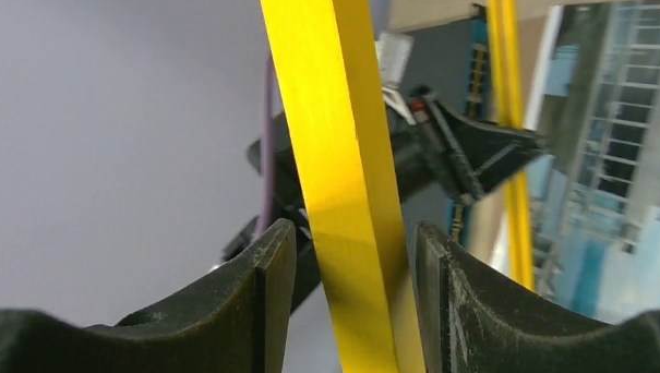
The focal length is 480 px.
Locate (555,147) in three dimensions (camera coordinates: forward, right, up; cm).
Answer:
(49.9, 24.6, 4.2)

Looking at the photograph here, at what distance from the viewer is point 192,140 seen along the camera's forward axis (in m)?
0.729

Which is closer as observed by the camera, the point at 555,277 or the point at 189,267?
the point at 555,277

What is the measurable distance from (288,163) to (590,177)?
31.1 centimetres

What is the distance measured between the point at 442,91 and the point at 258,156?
1.086 ft

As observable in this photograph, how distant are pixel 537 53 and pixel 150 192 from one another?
0.559 meters

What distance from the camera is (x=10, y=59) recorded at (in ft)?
2.000

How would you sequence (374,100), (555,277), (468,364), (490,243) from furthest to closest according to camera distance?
1. (490,243)
2. (555,277)
3. (374,100)
4. (468,364)

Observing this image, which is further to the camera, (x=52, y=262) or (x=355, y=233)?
(x=52, y=262)

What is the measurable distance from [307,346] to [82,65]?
1.935ft

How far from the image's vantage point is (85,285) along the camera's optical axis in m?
0.692

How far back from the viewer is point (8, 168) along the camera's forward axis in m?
0.627

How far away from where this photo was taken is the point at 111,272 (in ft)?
2.317

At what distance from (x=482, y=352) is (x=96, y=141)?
69.8cm

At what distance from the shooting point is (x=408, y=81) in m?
0.673

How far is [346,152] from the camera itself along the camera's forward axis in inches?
4.75

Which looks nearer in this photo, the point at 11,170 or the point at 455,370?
the point at 455,370

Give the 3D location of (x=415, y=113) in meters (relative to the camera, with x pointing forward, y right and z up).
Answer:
(0.373, 0.068, 0.058)

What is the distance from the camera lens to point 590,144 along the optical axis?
18.22 inches

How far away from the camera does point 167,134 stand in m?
0.711

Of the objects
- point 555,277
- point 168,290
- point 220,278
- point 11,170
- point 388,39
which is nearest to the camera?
point 220,278

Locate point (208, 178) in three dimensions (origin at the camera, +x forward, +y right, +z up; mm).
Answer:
(749, -187, 13)

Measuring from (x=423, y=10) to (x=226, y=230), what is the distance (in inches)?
18.31
